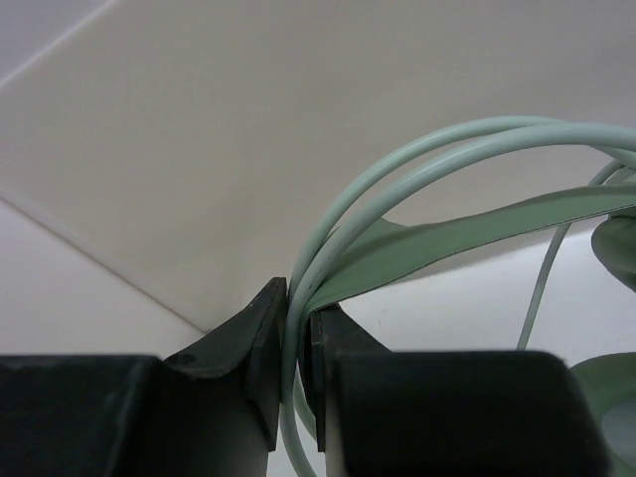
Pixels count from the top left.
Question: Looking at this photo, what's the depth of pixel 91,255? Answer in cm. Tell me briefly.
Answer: The camera is 62.2 cm from pixel 91,255.

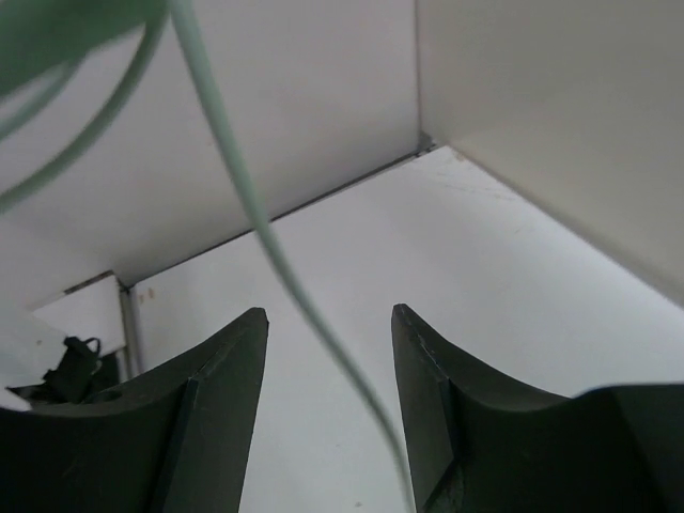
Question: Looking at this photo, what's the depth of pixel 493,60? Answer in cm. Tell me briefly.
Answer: The camera is 68.0 cm from pixel 493,60.

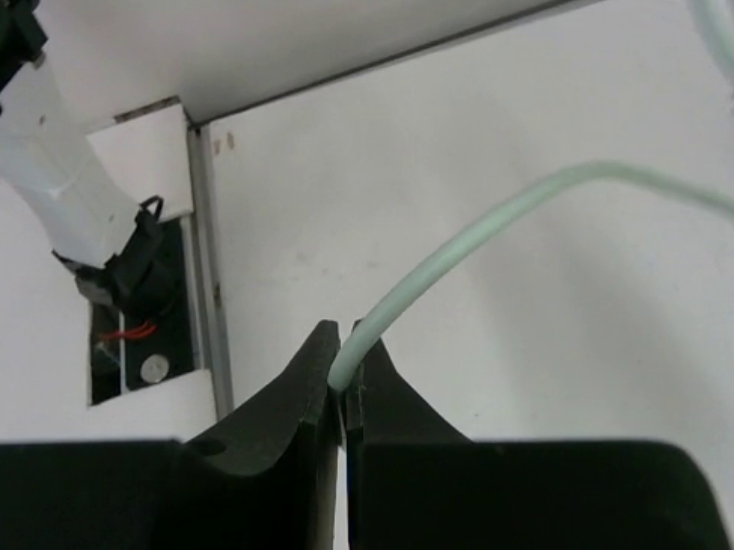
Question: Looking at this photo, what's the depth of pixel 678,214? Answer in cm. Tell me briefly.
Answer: The camera is 56.6 cm from pixel 678,214.

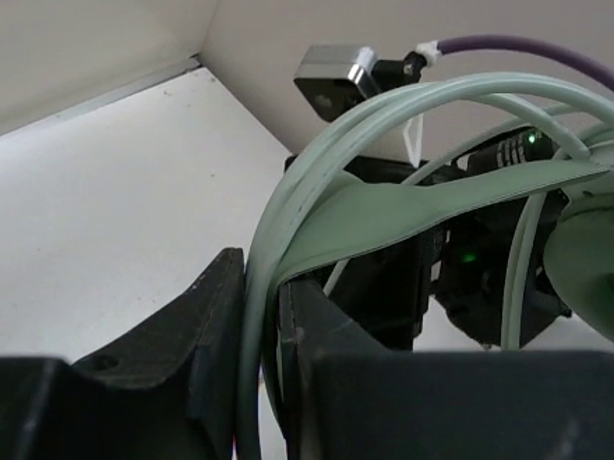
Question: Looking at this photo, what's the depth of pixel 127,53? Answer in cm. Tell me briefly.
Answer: The camera is 82.8 cm from pixel 127,53.

